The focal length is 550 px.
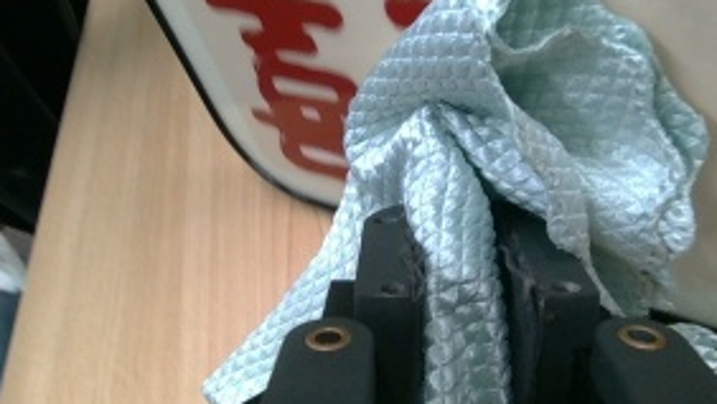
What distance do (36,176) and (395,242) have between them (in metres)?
0.342

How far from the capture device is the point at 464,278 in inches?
3.13

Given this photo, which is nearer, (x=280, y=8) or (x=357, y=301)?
(x=357, y=301)

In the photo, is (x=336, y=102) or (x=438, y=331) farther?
(x=336, y=102)

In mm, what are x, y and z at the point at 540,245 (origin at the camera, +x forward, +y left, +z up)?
(81, -27, -7)

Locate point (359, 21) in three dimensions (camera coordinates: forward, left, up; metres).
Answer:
(0.101, 0.000, 0.032)

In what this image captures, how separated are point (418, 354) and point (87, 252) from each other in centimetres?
18.0

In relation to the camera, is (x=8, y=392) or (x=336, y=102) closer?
(x=336, y=102)

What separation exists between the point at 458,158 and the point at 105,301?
156 millimetres

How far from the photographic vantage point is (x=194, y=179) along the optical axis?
0.208m

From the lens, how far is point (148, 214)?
0.692 ft

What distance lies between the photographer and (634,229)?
2.93 inches

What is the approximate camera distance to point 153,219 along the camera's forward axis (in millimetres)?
207

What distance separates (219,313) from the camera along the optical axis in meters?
0.169

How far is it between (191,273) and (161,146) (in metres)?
0.070

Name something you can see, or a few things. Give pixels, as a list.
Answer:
- pale blue quilted cloth (532, 120)

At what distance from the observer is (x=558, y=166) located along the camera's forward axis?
7.8 centimetres

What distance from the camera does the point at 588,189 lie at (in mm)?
77
